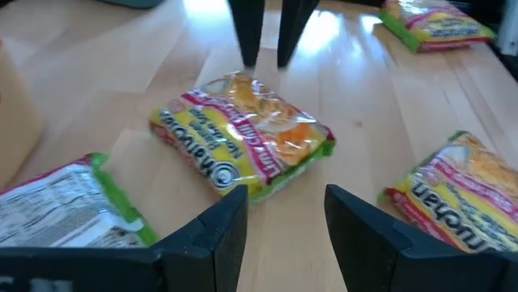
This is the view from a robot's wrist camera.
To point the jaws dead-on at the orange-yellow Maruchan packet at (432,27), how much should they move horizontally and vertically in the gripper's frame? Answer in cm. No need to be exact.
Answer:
right: 23 cm, up: 9 cm
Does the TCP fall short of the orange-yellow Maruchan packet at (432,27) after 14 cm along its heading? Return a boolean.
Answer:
true
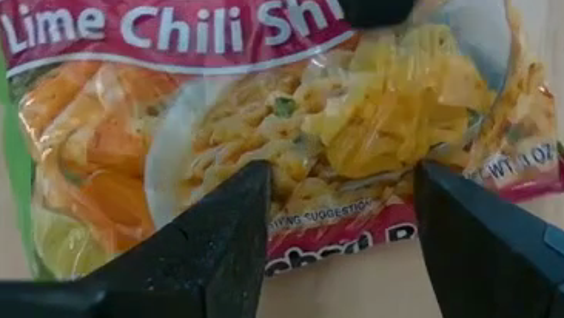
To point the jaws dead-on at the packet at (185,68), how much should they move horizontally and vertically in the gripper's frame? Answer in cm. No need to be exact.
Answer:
left: 3 cm, up: 2 cm
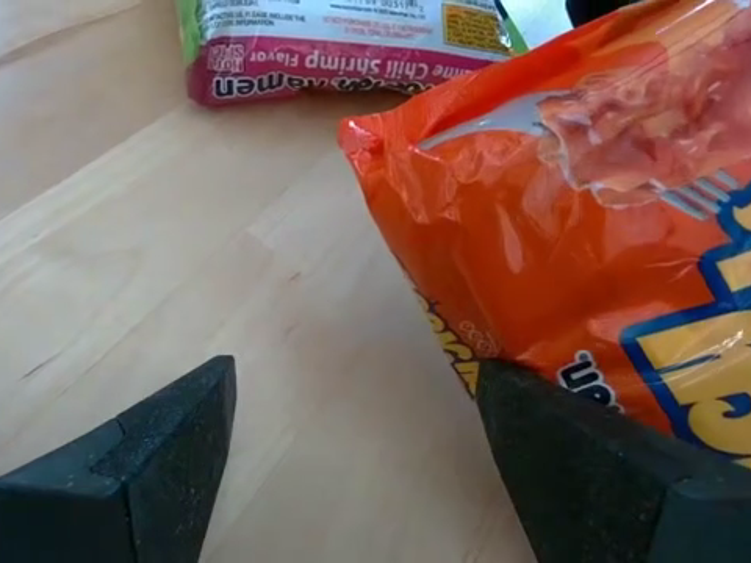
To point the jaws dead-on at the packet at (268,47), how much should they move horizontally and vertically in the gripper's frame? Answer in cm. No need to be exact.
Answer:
left: 2 cm, up: 7 cm
